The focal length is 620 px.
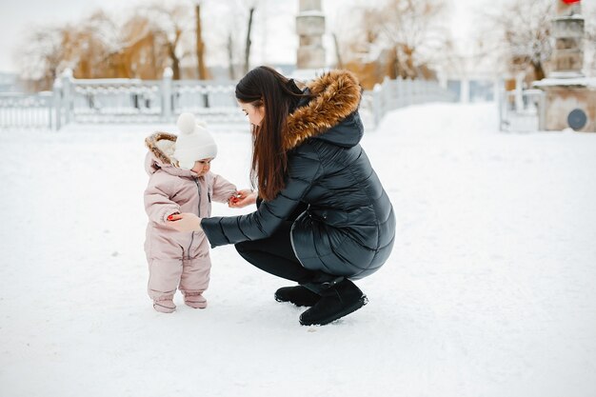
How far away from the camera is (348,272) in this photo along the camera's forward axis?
2992 millimetres

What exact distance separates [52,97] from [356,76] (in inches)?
546

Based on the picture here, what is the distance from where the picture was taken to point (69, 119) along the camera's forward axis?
1550 centimetres

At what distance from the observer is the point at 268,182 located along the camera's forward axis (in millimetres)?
2777

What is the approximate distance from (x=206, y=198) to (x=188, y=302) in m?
0.56

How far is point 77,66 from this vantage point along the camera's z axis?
32.6 meters

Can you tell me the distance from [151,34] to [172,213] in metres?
27.2

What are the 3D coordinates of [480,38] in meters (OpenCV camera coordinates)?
(7.95, -6.98, 26.86)

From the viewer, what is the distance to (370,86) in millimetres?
38531

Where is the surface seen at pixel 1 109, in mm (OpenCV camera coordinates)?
(-7531, -2273, 15633)

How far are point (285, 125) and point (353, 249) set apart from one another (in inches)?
26.3

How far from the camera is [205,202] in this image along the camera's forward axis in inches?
129

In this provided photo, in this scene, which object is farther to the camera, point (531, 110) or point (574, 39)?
point (531, 110)

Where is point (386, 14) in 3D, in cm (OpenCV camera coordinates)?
(487, -1017, 3406)

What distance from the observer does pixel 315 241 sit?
2912mm

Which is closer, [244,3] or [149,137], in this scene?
[149,137]

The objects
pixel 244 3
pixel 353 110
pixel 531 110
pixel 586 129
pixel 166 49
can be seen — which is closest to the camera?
pixel 353 110

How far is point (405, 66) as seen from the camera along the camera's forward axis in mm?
35969

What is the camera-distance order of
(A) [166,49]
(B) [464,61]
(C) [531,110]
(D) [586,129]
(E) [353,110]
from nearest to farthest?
1. (E) [353,110]
2. (D) [586,129]
3. (C) [531,110]
4. (A) [166,49]
5. (B) [464,61]

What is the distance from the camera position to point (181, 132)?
10.3ft

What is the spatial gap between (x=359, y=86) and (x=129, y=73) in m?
28.3

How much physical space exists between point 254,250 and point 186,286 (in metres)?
0.46

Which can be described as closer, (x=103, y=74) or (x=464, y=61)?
(x=103, y=74)
